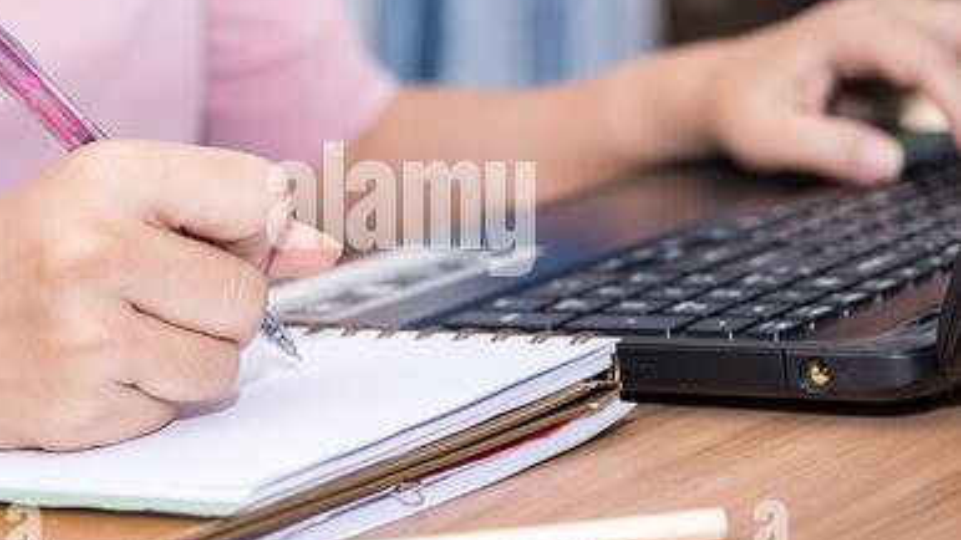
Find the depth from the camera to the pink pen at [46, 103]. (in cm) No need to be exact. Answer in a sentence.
The pink pen at [46, 103] lies at roughly 98 cm from the camera.

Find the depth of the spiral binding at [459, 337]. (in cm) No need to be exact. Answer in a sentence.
The spiral binding at [459, 337] lies at roughly 105 cm from the camera.

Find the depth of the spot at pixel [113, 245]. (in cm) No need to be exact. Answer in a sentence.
The spot at pixel [113, 245] lies at roughly 93 cm from the camera.

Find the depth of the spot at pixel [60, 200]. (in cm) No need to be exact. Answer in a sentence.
The spot at pixel [60, 200] lies at roughly 94 cm from the camera.

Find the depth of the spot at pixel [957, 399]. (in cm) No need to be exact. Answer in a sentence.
The spot at pixel [957, 399] lies at roughly 104 cm from the camera.

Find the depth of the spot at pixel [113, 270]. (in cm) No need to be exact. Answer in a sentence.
The spot at pixel [113, 270] lies at roughly 94 cm from the camera.

